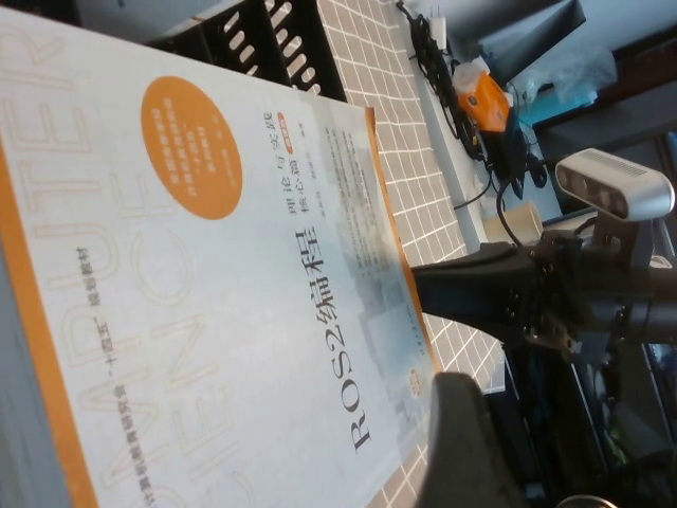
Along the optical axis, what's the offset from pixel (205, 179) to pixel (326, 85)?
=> Relative to pixel (205, 179), pixel (326, 85) is further back by 8.9 inches.
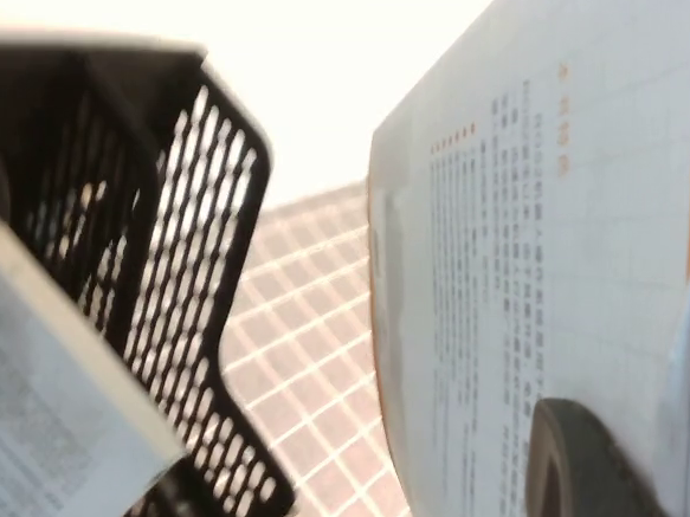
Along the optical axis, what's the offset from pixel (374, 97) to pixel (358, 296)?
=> Relative to pixel (374, 97), pixel (358, 296) is further back by 8.3 inches.
